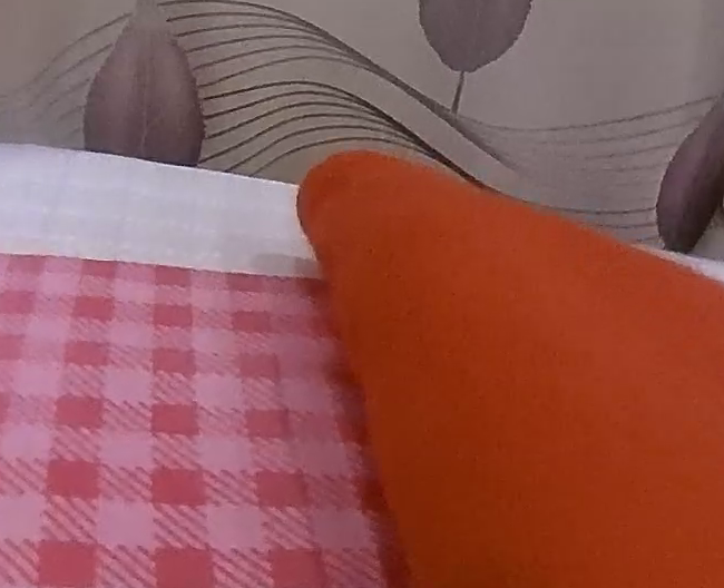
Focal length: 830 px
Prompt: At which pixel can you see a pink checked bedspread, and how far away, in cm? Not visible? Then just say "can't see it".
Response: column 1, row 453, 18.3 centimetres

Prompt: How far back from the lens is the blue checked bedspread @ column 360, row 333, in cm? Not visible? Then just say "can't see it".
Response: can't see it

Prompt: depth of the surface at column 509, row 59
Report lengths in cm.
Response: 36.4

